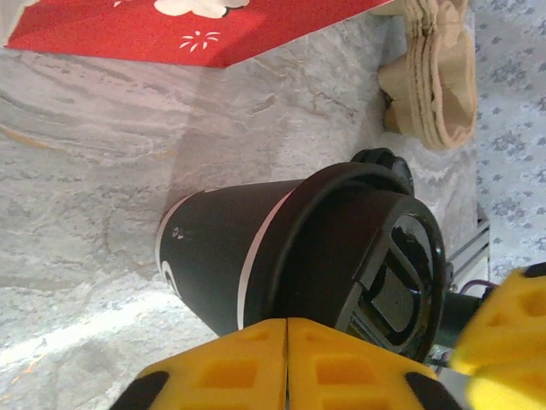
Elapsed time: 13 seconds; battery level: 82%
How far does pixel (278, 191) lie from the point of view of this shot? Reply in plain English.
=> The camera is 12.0cm from pixel (278, 191).
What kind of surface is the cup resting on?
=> A grey marble-patterned surface
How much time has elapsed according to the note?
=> 13 seconds
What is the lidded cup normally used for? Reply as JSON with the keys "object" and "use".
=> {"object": "lidded cup", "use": "holding drinks"}
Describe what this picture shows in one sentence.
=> A black lidded cup sits on a grey marble-patterned surface in front of yellow gripper fingers, with a red item with a white floral design and a brown cardboard-like object nearby.
which is deeper pixel (264, 247) or the small dark-walled cup @ (214, 249)
Reply in plain English.
=> The small dark-walled cup @ (214, 249), it's more distant.
Now find how far pixel (210, 272) is from the small dark-walled cup @ (214, 249). Reply in plain English.
=> approx 0.8cm
